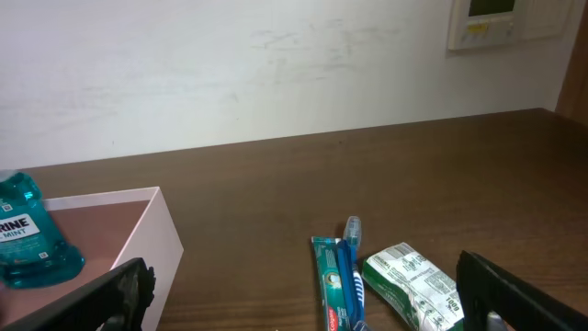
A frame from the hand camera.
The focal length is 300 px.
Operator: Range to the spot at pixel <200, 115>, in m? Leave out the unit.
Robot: 0.597
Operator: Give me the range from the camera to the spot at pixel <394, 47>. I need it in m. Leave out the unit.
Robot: 0.555
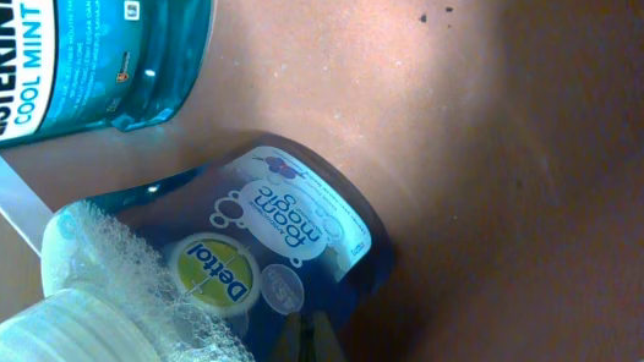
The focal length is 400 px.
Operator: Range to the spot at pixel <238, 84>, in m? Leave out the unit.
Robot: 0.180
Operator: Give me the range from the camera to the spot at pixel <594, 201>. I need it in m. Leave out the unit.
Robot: 0.130
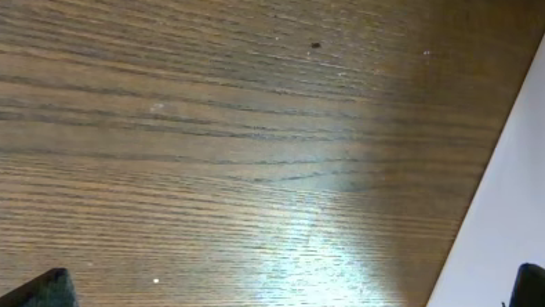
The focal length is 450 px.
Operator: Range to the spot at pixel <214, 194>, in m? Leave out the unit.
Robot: 0.162
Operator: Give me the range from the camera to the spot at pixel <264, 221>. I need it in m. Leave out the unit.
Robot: 0.173
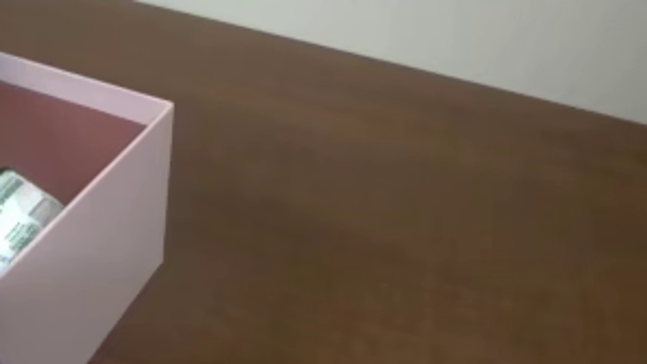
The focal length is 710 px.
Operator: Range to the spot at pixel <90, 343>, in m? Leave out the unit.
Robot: 0.300
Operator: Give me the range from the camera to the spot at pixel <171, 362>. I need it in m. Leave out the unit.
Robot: 0.312
